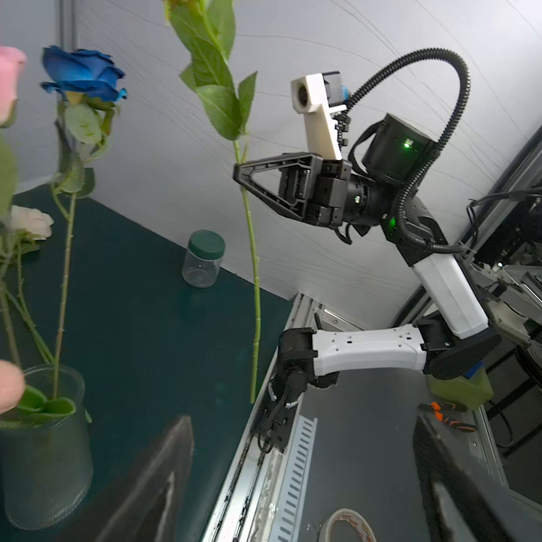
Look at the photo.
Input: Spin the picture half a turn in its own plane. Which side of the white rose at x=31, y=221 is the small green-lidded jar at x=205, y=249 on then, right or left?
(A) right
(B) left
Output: B
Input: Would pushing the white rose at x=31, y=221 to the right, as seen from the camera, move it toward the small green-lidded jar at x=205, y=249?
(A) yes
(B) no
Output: A
